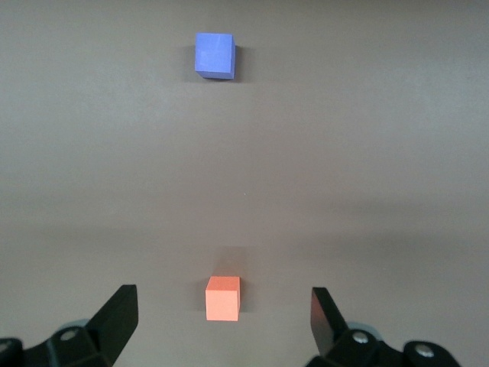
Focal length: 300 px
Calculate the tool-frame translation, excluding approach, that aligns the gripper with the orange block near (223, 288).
Left: 3.0 cm; down: 18.7 cm

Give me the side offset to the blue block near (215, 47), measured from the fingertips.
Left: 3.7 cm

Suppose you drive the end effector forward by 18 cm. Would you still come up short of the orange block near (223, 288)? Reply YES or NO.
YES

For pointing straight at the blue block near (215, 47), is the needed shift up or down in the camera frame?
Up

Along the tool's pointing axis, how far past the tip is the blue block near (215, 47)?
Approx. 34.6 cm

